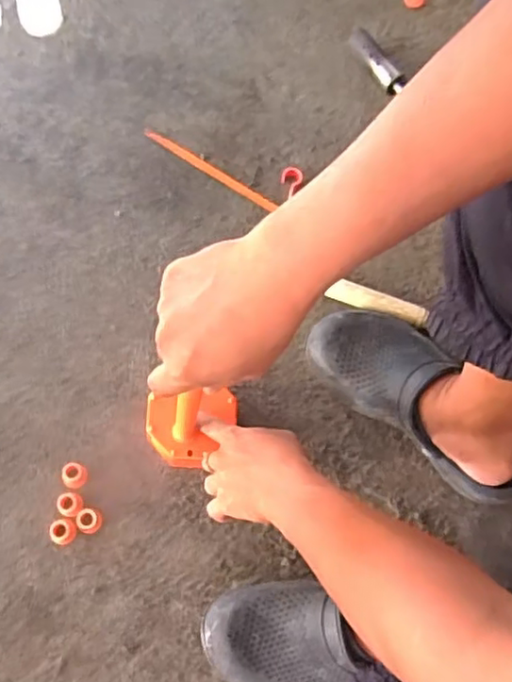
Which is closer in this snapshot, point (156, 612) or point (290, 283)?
point (290, 283)

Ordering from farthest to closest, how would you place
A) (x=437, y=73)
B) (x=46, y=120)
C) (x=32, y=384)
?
(x=46, y=120), (x=32, y=384), (x=437, y=73)

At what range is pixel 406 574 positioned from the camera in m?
0.34

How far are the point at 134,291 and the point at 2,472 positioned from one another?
0.26 m

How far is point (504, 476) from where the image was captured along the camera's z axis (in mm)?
667

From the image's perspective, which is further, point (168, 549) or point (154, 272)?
point (154, 272)

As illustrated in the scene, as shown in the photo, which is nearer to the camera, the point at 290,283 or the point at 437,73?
the point at 437,73

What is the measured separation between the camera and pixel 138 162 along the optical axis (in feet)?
2.70

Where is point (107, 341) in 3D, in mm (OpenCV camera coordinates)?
(-179, 1, 747)

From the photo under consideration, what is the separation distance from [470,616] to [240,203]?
0.62m

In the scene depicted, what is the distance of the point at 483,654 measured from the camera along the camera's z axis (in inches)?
10.74

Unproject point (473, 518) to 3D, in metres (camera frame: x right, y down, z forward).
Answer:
(0.248, 0.204, 0.711)

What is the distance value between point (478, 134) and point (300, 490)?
27.5 cm

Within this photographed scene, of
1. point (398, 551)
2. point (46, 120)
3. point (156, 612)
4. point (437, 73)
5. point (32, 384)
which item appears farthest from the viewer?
point (46, 120)

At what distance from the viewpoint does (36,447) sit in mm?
697

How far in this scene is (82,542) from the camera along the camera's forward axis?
2.161 feet

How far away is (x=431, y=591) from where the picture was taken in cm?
31.9

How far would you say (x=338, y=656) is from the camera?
575 mm

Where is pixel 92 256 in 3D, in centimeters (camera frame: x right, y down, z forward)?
(-20.2, -10.3, 77.1)

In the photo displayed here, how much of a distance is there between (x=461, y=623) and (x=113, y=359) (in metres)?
0.53

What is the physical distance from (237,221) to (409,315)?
248 millimetres

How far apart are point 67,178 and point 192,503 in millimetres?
440

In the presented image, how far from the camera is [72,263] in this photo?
766 millimetres
